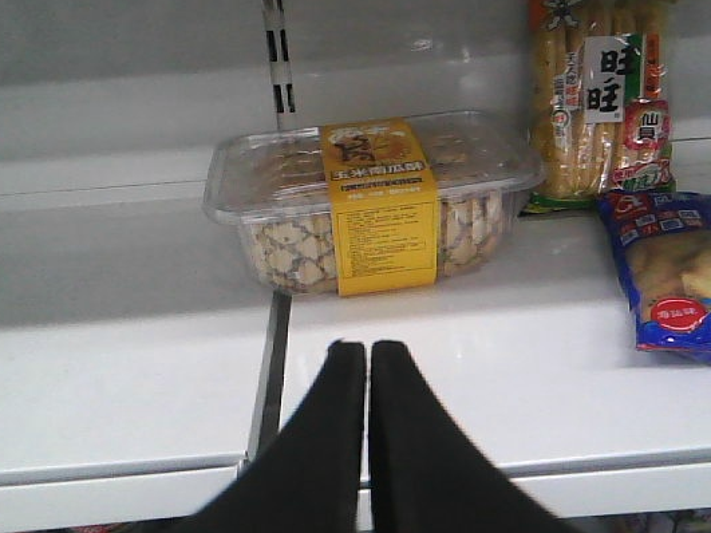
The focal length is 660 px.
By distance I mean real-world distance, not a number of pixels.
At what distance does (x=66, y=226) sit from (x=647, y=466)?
52.4 centimetres

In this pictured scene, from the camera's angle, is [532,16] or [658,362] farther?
[532,16]

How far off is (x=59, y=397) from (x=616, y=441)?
12.89 inches

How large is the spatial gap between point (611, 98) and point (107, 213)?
1.546ft

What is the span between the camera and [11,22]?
580 mm

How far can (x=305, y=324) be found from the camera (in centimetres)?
45.6

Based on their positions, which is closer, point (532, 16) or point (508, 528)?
point (508, 528)

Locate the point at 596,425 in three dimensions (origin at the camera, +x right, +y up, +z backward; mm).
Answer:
(128, -84, -354)

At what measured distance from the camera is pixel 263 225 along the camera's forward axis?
0.45m

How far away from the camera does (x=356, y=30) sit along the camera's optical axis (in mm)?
580

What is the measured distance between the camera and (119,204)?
659 millimetres

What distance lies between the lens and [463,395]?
0.38 meters

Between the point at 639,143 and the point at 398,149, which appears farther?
the point at 639,143

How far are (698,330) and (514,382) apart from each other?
10.8 centimetres

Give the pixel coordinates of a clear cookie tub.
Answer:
[375, 205]

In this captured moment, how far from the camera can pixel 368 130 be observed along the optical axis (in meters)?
0.52

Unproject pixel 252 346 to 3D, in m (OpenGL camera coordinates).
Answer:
(-0.068, -0.053, -0.442)

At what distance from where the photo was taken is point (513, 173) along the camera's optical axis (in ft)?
1.48

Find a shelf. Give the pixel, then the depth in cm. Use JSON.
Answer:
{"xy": [102, 367], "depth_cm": 44.2}
